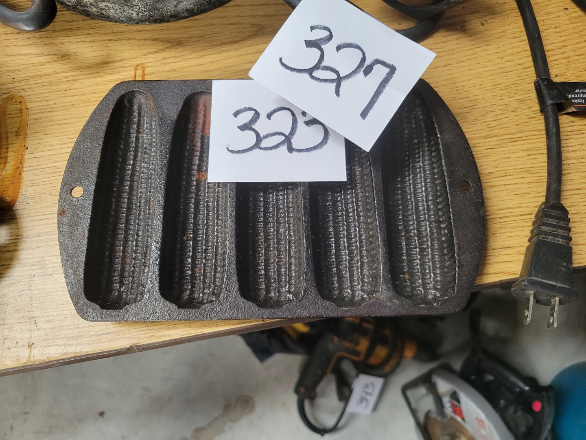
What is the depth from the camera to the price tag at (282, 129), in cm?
24.8
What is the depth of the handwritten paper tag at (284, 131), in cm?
24.8
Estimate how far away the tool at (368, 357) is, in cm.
88.6
